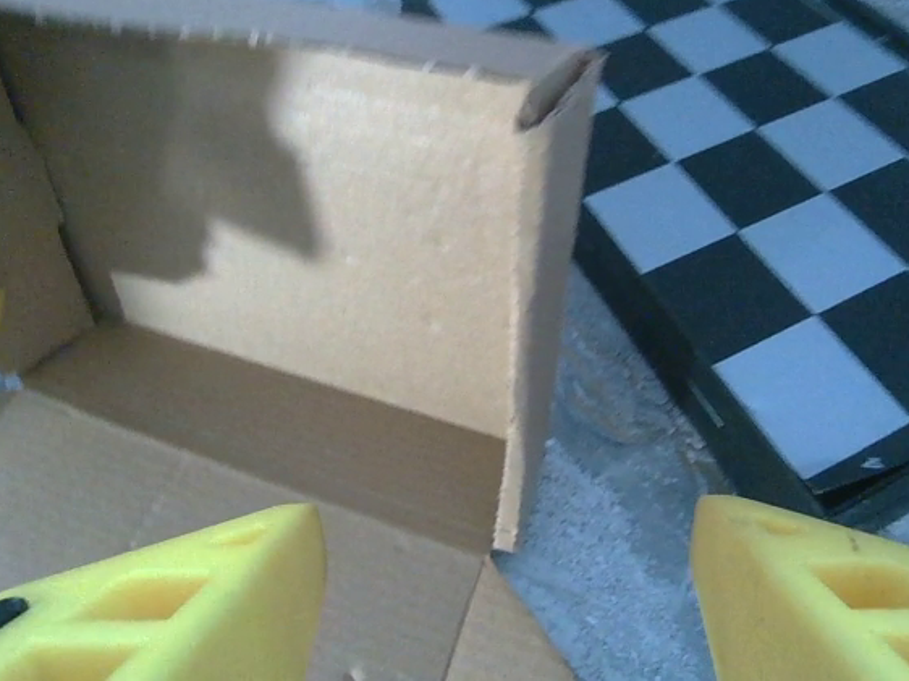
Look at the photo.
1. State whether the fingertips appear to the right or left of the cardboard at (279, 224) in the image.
right
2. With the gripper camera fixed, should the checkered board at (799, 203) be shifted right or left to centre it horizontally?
left
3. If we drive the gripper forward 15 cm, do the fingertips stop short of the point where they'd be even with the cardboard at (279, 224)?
Nope.
